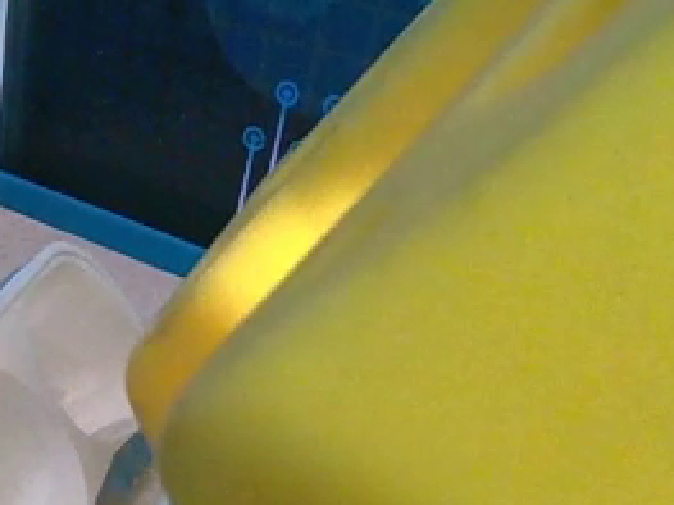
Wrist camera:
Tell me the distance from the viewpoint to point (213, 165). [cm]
Roughly 74.9 cm
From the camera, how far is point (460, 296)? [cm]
Roughly 3.4 cm
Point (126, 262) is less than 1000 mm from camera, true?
Yep
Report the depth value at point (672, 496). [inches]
Roughly 1.3 in
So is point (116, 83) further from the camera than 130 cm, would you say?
Nope
